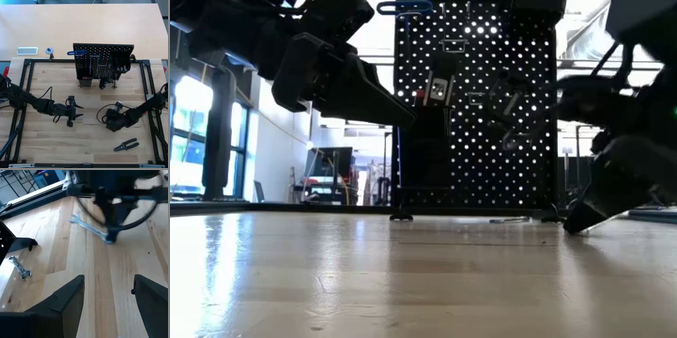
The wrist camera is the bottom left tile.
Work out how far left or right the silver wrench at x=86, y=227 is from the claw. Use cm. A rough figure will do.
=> Left by 4 cm.
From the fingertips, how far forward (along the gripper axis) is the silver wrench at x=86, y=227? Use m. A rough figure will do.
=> 0.26 m.
